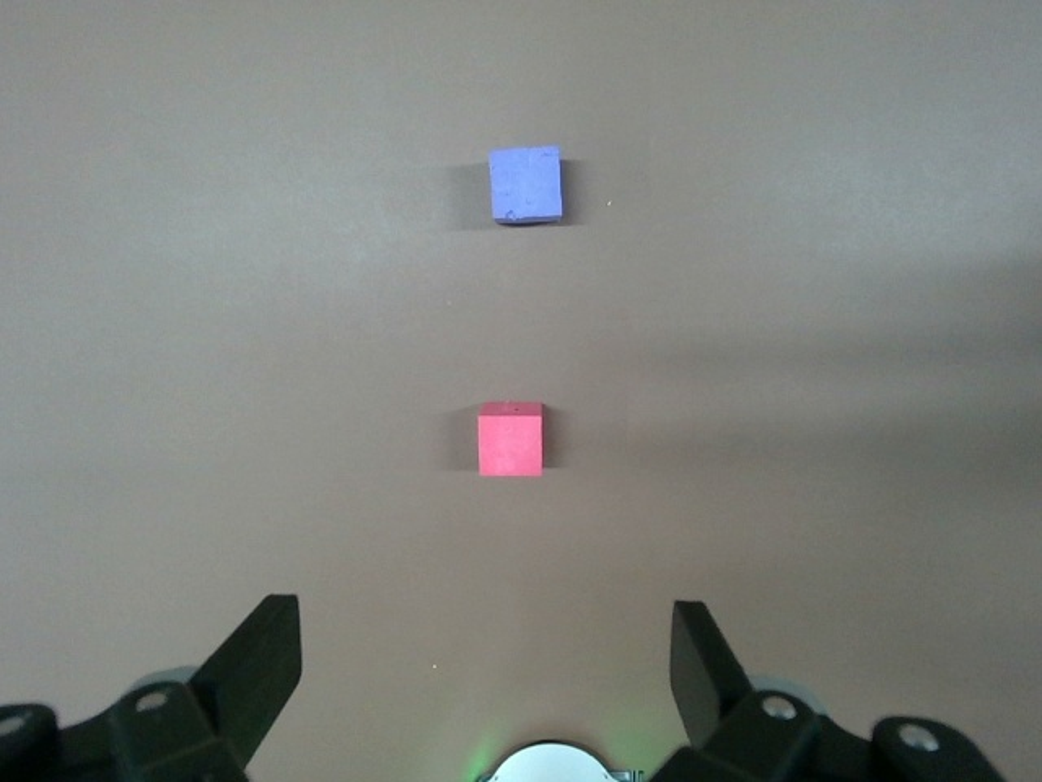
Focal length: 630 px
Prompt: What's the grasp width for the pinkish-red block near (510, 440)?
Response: Around 6.3 centimeters

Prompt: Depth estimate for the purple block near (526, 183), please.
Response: Around 55.1 centimeters

